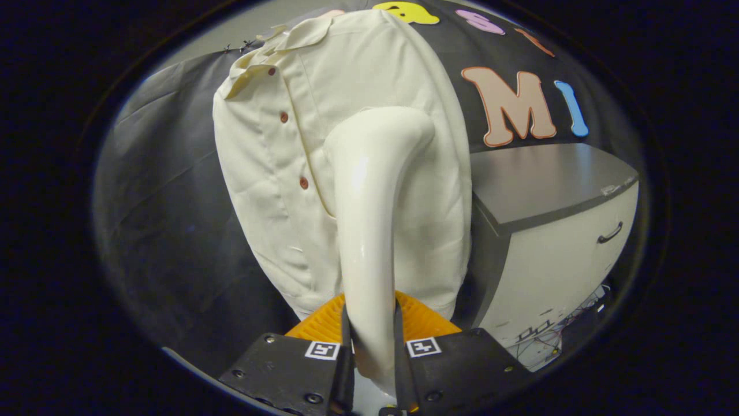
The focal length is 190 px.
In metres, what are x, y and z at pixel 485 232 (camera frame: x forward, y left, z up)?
(0.181, -0.121, -0.021)

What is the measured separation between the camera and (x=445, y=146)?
163 millimetres

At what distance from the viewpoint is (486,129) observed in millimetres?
450

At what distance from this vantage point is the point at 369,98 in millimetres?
157

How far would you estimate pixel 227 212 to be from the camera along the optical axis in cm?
39.7

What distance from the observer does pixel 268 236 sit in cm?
27.3

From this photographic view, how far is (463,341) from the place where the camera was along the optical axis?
0.06 m

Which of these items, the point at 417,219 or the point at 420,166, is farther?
the point at 417,219

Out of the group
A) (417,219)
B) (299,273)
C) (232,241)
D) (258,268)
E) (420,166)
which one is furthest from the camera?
(258,268)

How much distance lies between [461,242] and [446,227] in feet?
0.10

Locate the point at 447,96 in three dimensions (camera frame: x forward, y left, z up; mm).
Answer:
(154, -78, 148)

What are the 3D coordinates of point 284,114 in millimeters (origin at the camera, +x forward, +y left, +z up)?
(183, 113, 145)

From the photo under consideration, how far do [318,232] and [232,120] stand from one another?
262mm

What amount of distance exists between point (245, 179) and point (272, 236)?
0.11 meters

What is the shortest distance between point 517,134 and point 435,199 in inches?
21.62

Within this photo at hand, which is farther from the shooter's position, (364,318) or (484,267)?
(484,267)

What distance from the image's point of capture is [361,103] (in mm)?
162

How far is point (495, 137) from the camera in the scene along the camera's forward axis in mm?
454

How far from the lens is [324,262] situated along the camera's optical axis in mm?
252

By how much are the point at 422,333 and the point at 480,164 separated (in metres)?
0.32

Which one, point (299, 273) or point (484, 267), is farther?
point (299, 273)

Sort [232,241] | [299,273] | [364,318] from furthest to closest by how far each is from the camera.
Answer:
1. [232,241]
2. [299,273]
3. [364,318]

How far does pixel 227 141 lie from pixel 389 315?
35.8 cm
